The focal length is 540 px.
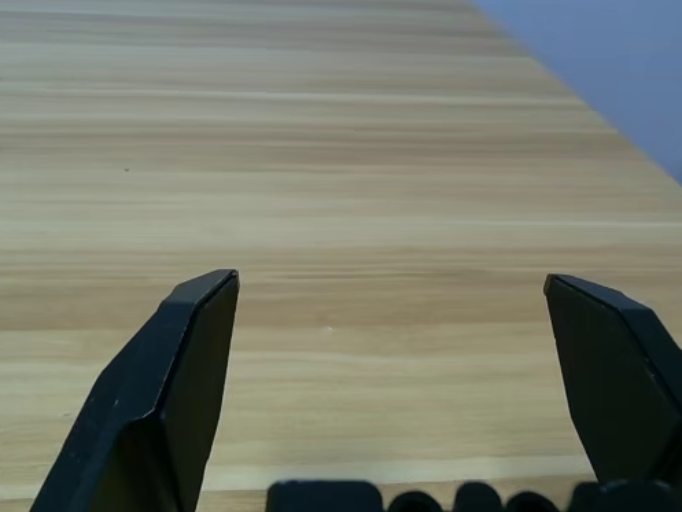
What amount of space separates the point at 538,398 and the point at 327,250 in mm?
134

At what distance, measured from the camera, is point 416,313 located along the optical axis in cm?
25.6

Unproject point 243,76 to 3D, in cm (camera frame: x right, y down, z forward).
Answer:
(-8.7, -16.2, 49.0)

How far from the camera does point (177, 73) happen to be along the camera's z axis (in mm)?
488

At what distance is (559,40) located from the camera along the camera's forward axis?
88.4 centimetres

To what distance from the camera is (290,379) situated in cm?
22.4

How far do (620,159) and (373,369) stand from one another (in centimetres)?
28.5

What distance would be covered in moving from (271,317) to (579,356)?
168 millimetres

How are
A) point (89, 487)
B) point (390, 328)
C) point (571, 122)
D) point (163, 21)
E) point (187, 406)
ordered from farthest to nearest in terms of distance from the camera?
point (163, 21), point (571, 122), point (390, 328), point (187, 406), point (89, 487)

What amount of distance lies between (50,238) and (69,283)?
0.139 ft

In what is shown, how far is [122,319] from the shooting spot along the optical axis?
25.8 cm

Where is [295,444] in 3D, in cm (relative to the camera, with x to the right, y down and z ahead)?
(-1.7, 7.0, 20.0)

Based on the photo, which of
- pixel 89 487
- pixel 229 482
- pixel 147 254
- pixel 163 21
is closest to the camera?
pixel 89 487

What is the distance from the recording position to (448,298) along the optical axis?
26.4 cm

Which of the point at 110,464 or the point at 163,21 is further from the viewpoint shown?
the point at 163,21

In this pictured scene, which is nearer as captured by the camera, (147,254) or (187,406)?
(187,406)

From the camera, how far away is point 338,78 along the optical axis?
1.620ft

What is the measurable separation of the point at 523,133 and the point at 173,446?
0.40 metres

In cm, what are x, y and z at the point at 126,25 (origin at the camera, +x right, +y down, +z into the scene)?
(-22.3, -24.0, 56.7)

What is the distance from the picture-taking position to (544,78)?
20.38 inches

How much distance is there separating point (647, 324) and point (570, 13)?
92.3 cm

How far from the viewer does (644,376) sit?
8.8cm

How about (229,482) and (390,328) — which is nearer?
(229,482)
